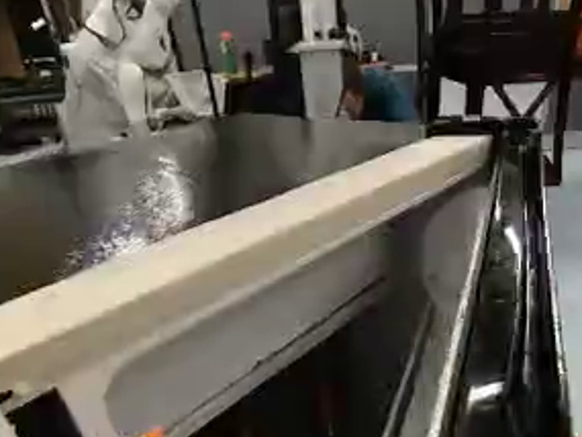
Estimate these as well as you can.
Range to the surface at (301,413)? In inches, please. 24.8 inches
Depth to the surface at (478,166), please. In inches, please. 18.3 inches
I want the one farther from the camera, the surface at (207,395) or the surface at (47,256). The surface at (207,395)
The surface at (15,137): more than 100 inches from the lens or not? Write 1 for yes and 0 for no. 1
